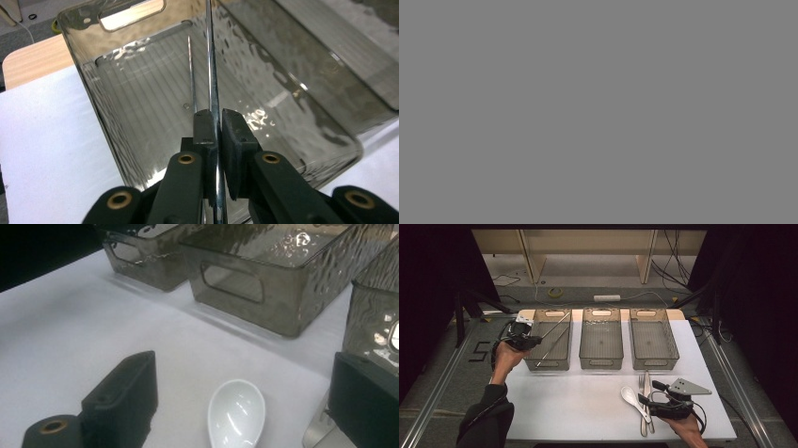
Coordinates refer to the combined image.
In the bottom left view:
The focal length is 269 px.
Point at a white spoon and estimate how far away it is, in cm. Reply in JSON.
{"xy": [235, 423], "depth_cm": 20.5}
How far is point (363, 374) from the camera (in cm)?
8.1
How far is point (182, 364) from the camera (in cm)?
26.4
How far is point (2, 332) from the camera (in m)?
0.361
